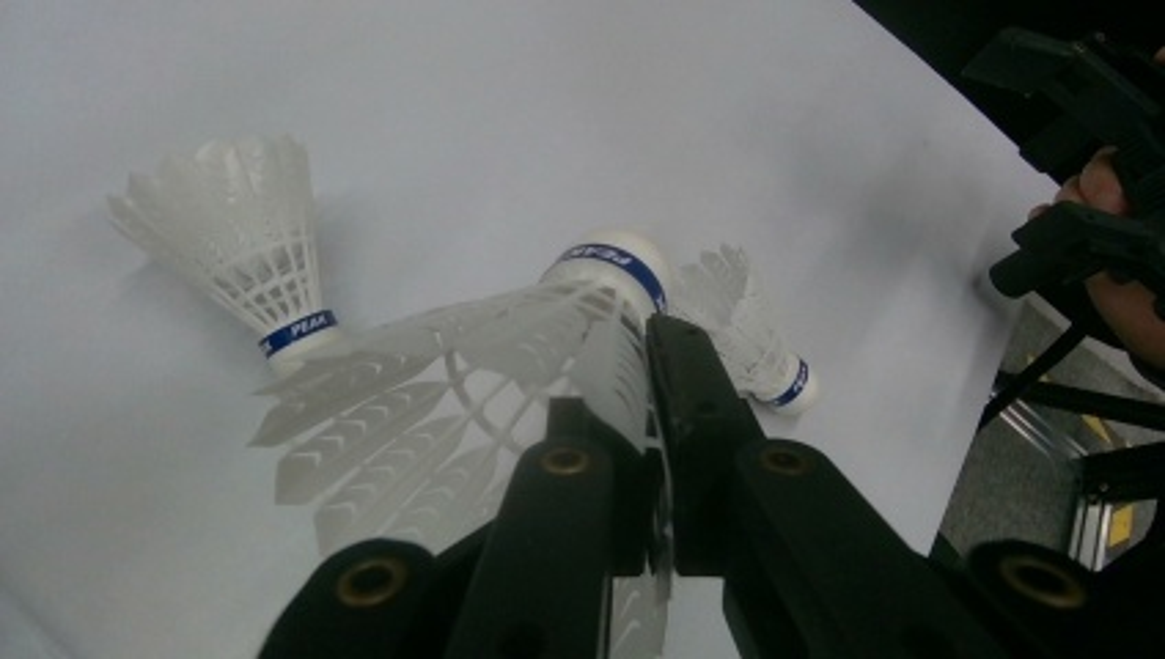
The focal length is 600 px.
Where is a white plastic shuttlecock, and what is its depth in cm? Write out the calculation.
Position in the image: (704, 295)
Endpoints: (699, 264), (783, 413)
Size in pixels = √((783 - 699)² + (413 - 264)²) = 171 px
True size ≈ 7.6 cm
Distance = focal length · true size / size in pixels = 600 · 7.6 / 171 = 26.7 cm
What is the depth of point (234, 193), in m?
0.185
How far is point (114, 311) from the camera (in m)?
0.204
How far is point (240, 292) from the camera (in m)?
0.191
